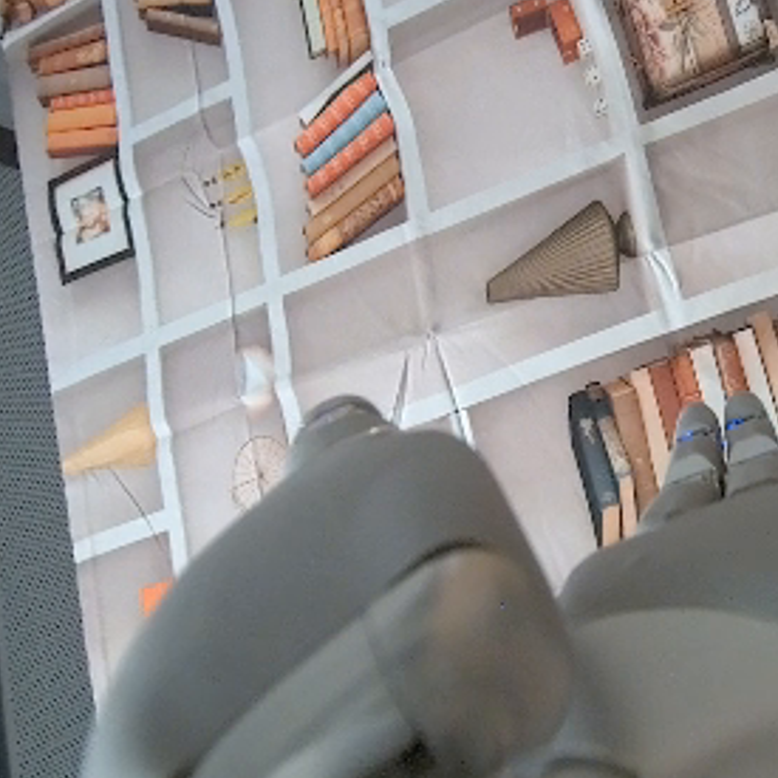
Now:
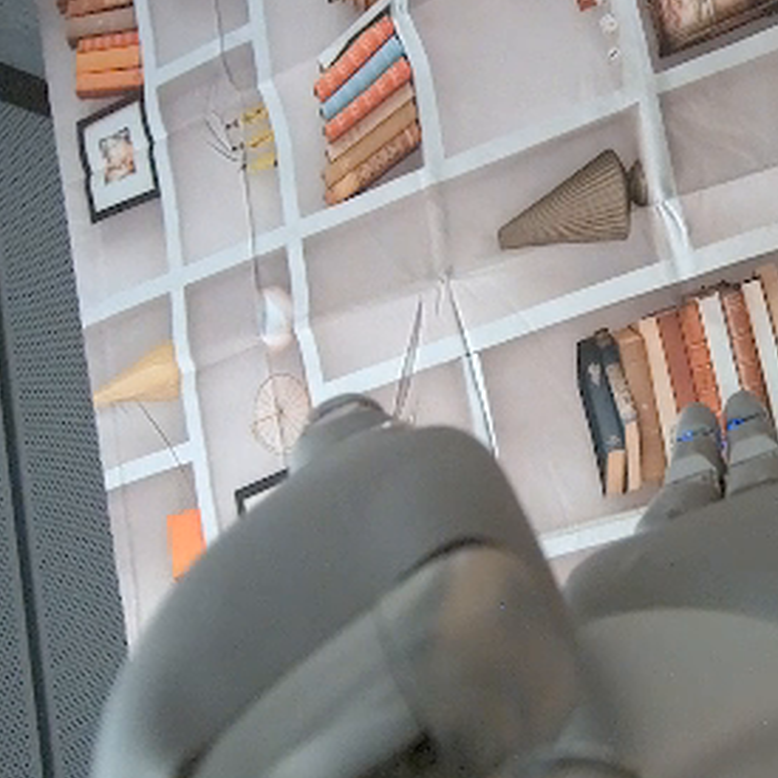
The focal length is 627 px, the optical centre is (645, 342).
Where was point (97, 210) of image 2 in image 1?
[68, 271]
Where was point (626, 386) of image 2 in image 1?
[619, 440]
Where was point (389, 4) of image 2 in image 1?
[371, 60]
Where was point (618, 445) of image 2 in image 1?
[612, 501]
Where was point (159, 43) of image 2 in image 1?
[135, 101]
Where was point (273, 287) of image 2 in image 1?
[252, 346]
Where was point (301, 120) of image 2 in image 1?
[281, 175]
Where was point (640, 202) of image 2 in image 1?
[629, 252]
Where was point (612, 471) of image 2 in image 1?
[607, 527]
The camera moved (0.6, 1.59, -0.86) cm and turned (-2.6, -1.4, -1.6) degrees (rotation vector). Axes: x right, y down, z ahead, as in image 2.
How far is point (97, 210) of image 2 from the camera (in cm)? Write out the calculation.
In image 1: (68, 271)
Lens distortion: small, but non-square pixels can throw off triangulation
Depth ≈ 65.5 cm
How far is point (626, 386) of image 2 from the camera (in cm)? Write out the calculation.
In image 1: (619, 440)
Lens distortion: small, but non-square pixels can throw off triangulation
Depth ≈ 50.3 cm
